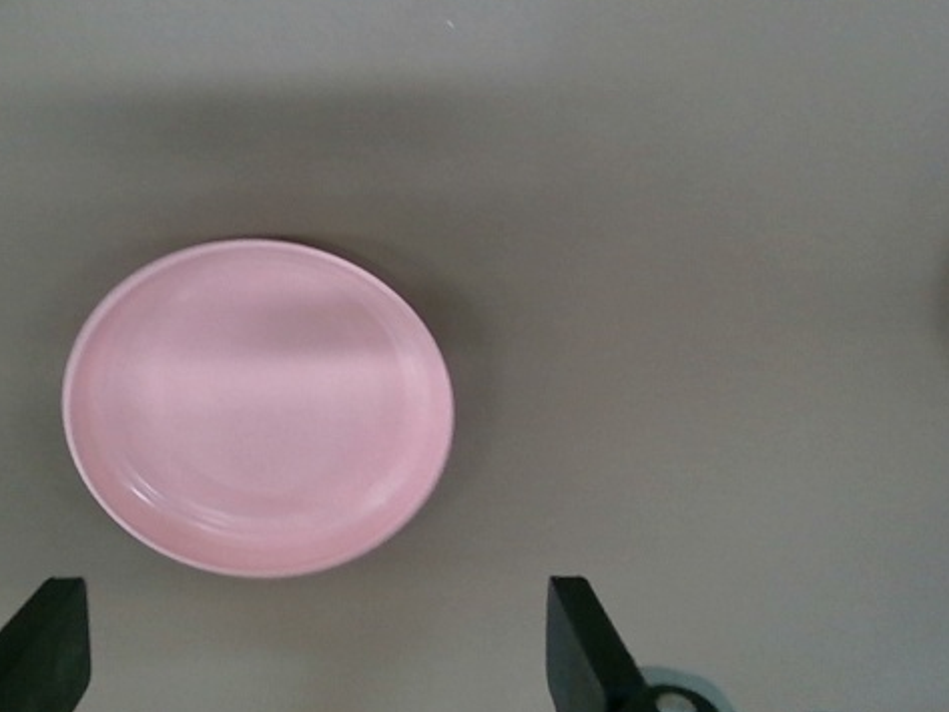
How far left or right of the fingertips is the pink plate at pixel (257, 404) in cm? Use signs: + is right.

-5.1

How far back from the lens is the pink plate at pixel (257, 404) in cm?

42.3

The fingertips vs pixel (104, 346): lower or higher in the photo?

lower

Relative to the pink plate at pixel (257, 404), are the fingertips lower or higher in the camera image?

lower

